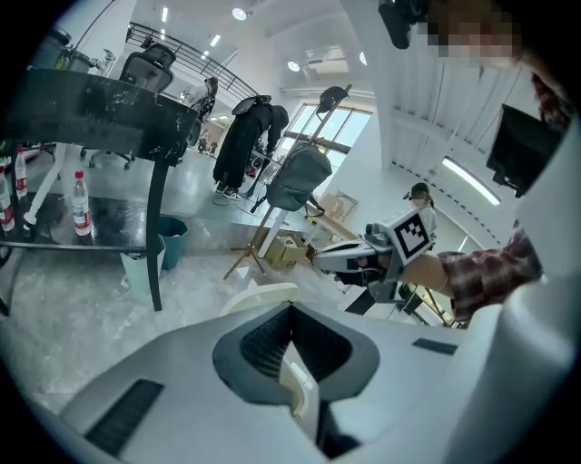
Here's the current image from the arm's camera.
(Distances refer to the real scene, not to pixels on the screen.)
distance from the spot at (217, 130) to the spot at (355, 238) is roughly 751.5 centimetres
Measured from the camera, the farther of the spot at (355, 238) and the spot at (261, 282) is the spot at (261, 282).
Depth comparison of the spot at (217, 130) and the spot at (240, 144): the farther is the spot at (217, 130).
